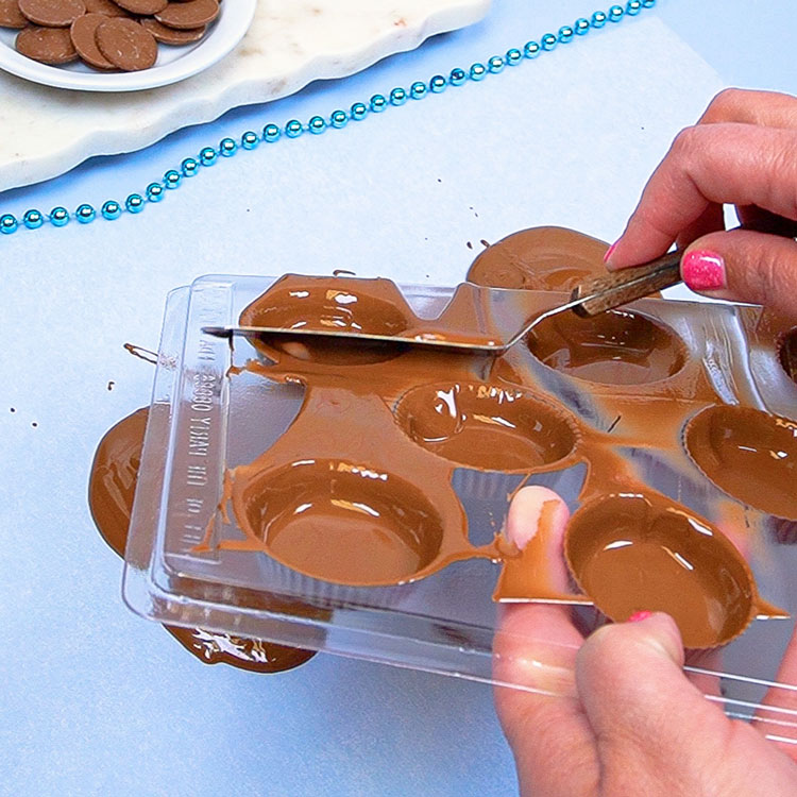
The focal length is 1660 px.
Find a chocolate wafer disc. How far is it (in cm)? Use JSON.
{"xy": [173, 33], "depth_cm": 59.9}
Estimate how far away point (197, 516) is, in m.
0.418
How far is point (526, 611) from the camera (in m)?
0.405
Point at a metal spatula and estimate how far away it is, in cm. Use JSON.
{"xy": [495, 310], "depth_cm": 47.9}
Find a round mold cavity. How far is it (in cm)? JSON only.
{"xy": [342, 523], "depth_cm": 43.0}
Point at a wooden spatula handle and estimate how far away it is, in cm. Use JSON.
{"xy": [627, 285], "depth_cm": 46.2}
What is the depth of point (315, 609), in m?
0.405
